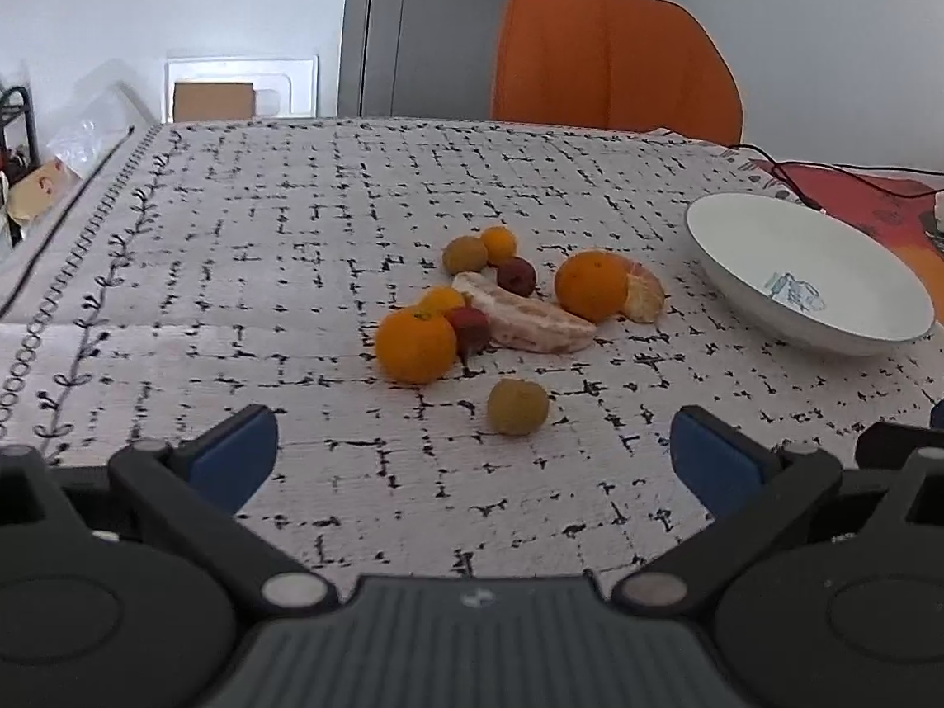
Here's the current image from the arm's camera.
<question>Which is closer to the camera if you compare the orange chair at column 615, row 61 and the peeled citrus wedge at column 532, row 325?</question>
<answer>The peeled citrus wedge</answer>
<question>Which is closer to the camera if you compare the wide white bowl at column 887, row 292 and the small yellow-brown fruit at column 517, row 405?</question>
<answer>The small yellow-brown fruit</answer>
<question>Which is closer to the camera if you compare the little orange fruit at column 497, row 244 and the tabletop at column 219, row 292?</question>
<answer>The tabletop</answer>
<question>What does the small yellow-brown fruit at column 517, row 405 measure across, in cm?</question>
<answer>Around 2.9 centimetres</answer>
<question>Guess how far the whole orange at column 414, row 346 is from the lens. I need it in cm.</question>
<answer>Around 28.2 centimetres</answer>
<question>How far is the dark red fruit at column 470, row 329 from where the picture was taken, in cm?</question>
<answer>Around 31.1 centimetres</answer>
